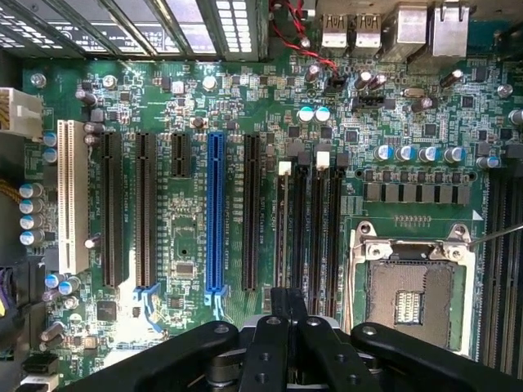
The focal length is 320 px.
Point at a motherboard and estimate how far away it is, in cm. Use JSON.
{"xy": [206, 185], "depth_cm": 19.0}
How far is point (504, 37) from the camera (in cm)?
17.7
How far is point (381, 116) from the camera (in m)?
0.19
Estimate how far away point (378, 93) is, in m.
0.18
